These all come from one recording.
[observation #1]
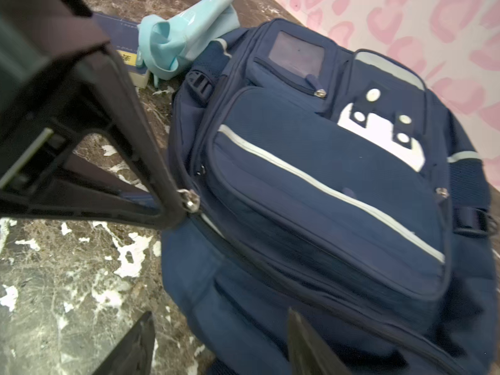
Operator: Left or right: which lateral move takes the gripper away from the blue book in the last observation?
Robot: right
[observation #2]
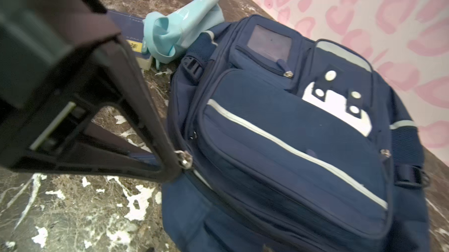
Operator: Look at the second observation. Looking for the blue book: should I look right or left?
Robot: left
